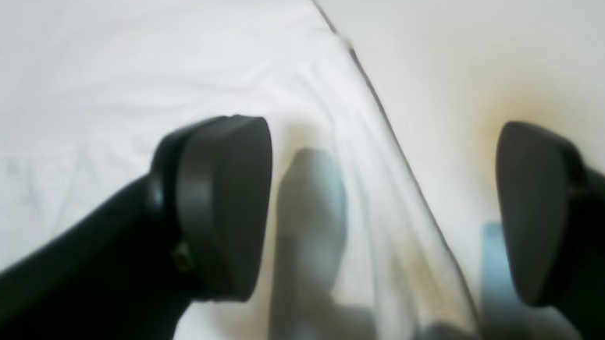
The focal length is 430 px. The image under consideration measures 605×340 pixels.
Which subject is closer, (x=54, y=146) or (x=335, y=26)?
(x=335, y=26)

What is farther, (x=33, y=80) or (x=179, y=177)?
(x=33, y=80)

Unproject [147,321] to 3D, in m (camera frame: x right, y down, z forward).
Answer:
(-0.026, 0.026, 0.079)

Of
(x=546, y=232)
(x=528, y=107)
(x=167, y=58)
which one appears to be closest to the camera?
(x=546, y=232)

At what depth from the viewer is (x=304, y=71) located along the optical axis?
14.5 centimetres

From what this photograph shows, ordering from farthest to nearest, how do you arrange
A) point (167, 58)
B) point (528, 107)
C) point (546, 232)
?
point (167, 58), point (528, 107), point (546, 232)

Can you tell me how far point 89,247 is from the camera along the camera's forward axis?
0.07 m

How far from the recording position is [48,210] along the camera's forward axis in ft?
0.63

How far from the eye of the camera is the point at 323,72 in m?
0.14

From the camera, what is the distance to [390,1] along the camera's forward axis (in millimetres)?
132

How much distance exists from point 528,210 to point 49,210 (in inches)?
7.22

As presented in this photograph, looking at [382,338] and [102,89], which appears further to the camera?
[102,89]

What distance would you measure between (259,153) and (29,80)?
0.14 m

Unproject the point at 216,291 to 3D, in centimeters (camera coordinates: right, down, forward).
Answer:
(-1.6, 2.4, 8.9)

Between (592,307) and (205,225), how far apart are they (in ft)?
0.23

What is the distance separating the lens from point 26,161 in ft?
0.65

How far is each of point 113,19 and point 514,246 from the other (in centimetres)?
16.9

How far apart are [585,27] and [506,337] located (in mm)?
91

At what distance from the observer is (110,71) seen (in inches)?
7.15

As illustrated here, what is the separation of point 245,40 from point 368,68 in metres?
0.05

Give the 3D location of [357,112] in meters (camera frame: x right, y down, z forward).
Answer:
(0.018, -0.018, 0.136)

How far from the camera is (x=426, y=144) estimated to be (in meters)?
0.12

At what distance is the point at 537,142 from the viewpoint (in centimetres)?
7.9
